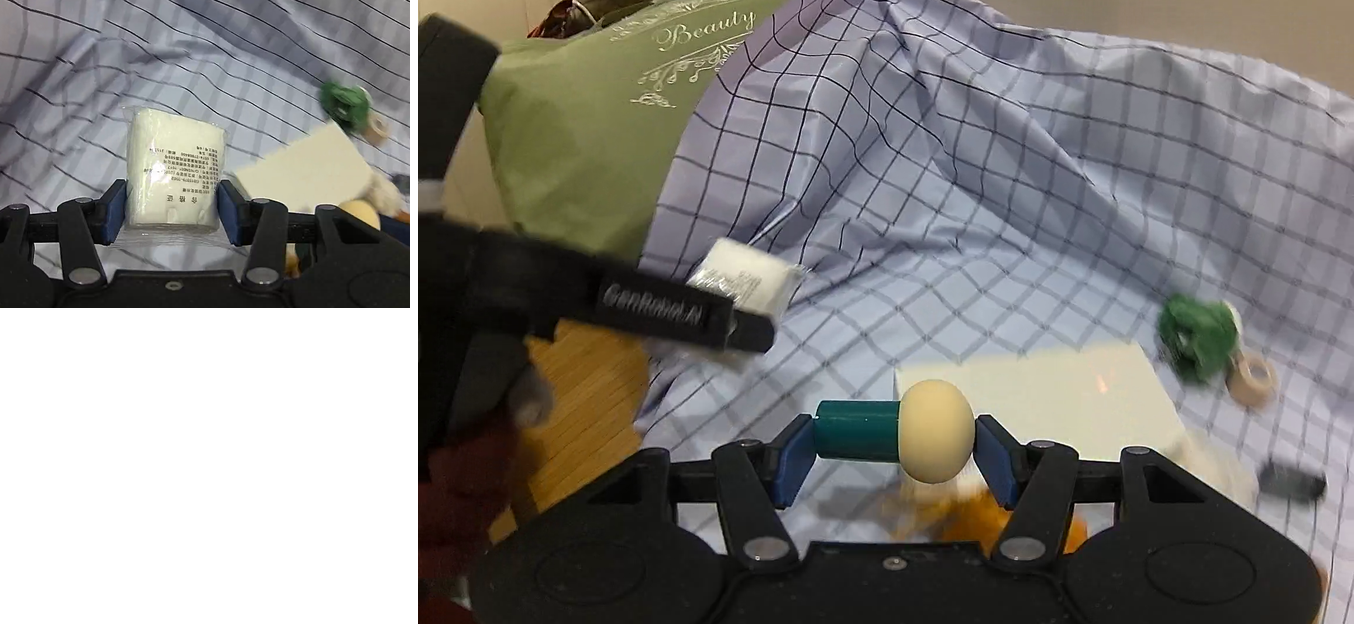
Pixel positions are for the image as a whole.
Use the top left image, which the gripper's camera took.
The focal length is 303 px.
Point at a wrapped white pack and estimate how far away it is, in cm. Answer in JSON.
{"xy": [172, 172], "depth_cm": 13.7}
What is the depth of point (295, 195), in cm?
25.2
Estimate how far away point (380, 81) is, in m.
0.416
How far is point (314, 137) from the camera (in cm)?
30.9
